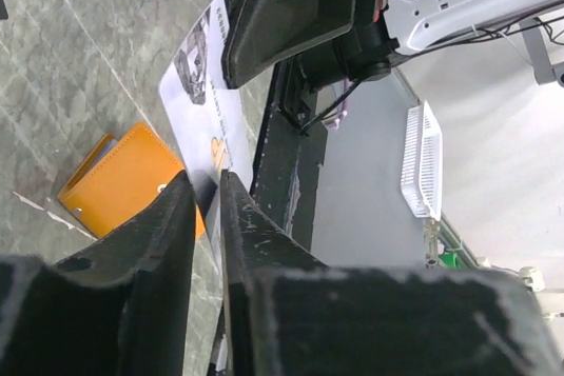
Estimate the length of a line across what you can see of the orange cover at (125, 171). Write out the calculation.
True size: about 8.2 cm
Opposite edges: (80, 220), (158, 137)
Size in the image = sqrt((158 - 80)^2 + (220 - 137)^2) = 114 px
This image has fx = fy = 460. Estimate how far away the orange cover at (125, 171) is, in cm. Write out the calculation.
Distance = focal length * true size / size in the image = 460 * 8.2 / 114 = 33.1 cm
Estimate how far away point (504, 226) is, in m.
1.91
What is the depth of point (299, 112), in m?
0.61
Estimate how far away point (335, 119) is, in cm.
68.8
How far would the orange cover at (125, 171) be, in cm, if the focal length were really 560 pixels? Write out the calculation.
Distance = focal length * true size / size in the image = 560 * 8.2 / 114 = 40.3 cm
